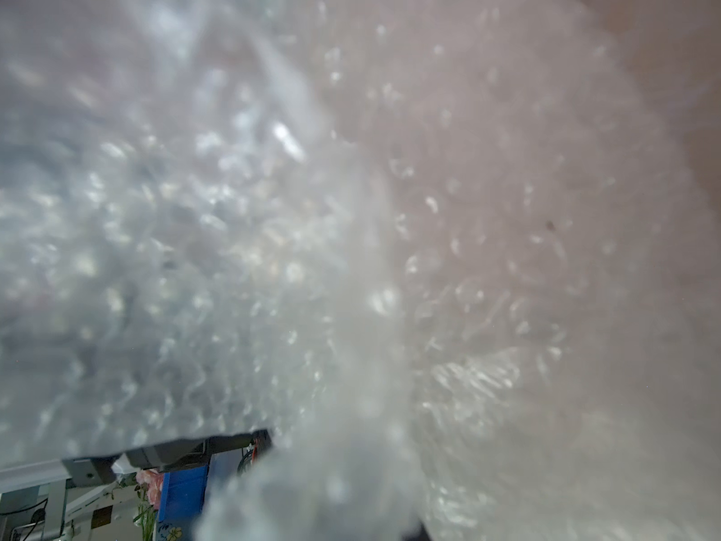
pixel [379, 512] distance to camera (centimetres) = 11
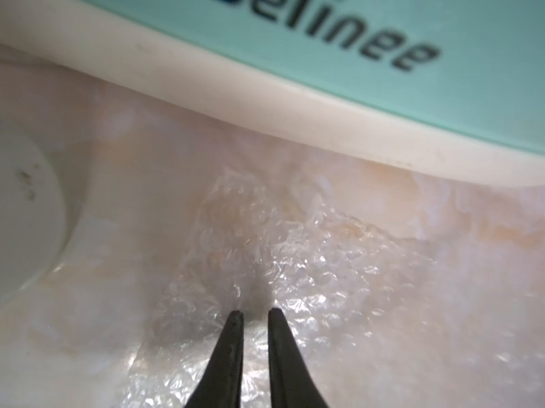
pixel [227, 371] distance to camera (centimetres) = 6
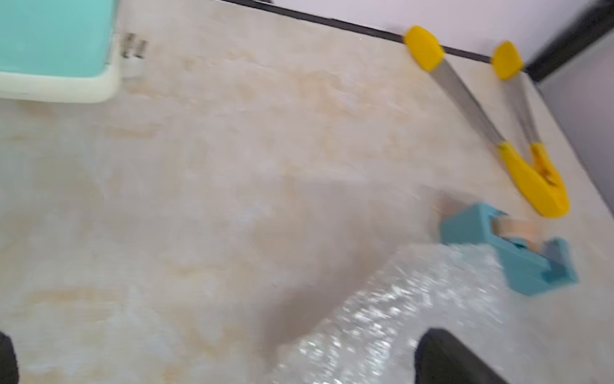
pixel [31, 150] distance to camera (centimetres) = 32
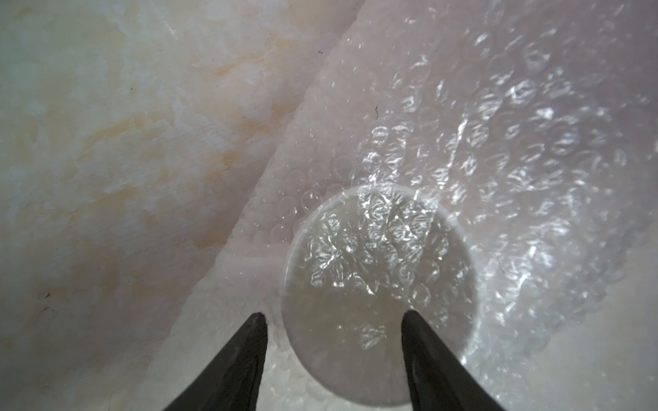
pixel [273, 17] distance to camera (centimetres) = 19
